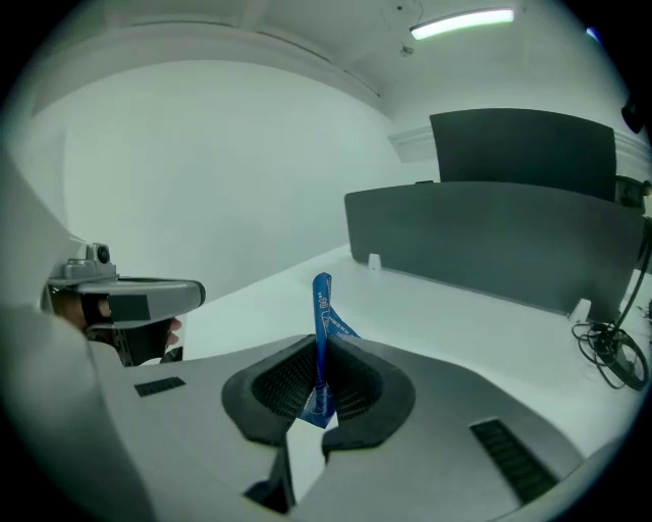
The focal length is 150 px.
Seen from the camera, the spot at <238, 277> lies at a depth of 111.5 cm.
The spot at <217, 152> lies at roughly 86.3 cm from the camera.
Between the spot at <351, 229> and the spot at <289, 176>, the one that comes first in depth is the spot at <351, 229>.
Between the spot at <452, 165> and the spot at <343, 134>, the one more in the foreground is the spot at <452, 165>.
